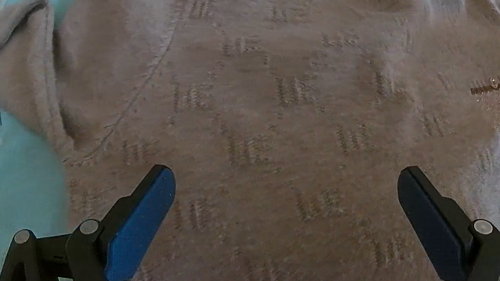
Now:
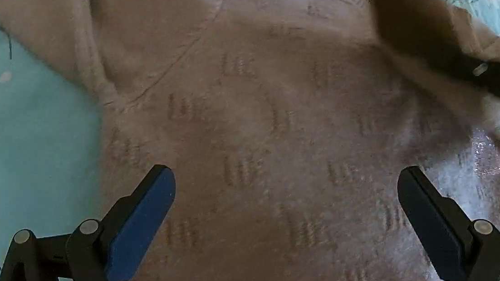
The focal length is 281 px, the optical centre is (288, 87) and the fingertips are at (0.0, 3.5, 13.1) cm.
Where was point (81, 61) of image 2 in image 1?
[44, 123]
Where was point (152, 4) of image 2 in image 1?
[105, 50]
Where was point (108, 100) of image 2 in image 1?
[66, 157]
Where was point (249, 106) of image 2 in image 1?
[204, 142]
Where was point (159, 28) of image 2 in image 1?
[112, 74]
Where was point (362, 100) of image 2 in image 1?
[344, 111]
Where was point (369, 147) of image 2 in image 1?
[354, 168]
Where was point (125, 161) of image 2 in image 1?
[85, 212]
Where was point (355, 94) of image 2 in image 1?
[333, 105]
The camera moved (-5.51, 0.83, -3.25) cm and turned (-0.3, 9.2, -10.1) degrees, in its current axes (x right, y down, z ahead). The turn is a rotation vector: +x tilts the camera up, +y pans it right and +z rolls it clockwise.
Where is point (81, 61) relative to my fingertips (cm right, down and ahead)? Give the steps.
Same point in image 1: (44, 123)
Lens distortion: too large to triangulate
Estimated depth ≈ 14.1 cm
Right of the camera ≈ -13.0 cm
Down from the camera ≈ -1.6 cm
From the fingertips = (right, down, depth) - fingertips = (-13.0, -1.6, 14.1) - (0.0, 3.5, 13.1) = (-13.0, -5.1, 1.0) cm
Would the fingertips close on that exact spot? no
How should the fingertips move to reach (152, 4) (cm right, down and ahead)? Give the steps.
Same point in image 1: (105, 50)
Lens distortion: too large to triangulate
Estimated depth ≈ 18.5 cm
Right of the camera ≈ -10.1 cm
Down from the camera ≈ -6.2 cm
From the fingertips = (right, down, depth) - fingertips = (-10.1, -6.2, 18.5) - (0.0, 3.5, 13.1) = (-10.1, -9.7, 5.4) cm
Would the fingertips close on that exact spot? no
